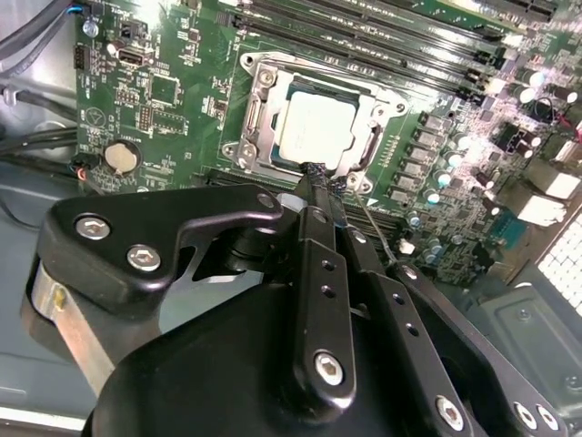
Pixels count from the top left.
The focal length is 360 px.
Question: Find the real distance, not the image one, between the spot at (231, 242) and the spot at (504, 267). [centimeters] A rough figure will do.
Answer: 22 cm

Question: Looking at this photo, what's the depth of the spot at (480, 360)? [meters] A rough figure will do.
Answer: 0.09 m

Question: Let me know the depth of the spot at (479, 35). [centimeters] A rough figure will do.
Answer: 19 cm

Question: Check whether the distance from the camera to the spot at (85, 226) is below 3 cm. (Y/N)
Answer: N

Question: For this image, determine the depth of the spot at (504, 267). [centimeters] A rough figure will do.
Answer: 25 cm

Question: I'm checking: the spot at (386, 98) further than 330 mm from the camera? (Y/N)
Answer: N

